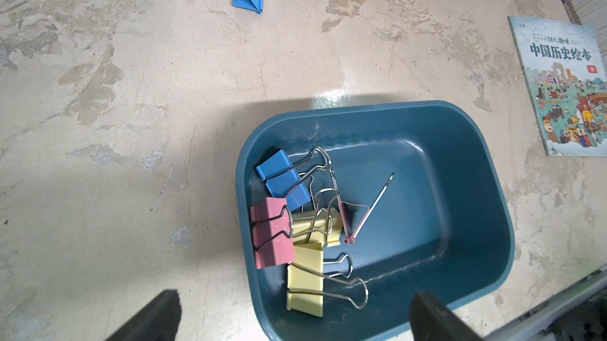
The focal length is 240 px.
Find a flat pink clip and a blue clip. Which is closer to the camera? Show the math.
Flat pink clip: at (272, 233), depth: about 19.0 cm
Blue clip: at (283, 179), depth: about 21.7 cm
Compare the depths: 19.0 < 21.7
Closer: flat pink clip
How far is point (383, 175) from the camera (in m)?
0.269
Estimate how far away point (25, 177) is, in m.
0.183
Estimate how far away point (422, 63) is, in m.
0.327
